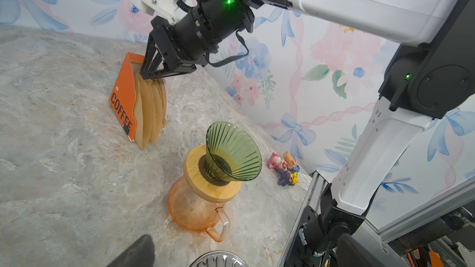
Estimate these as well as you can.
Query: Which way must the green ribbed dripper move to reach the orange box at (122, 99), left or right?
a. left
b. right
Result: a
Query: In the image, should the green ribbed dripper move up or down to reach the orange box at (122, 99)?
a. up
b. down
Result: a
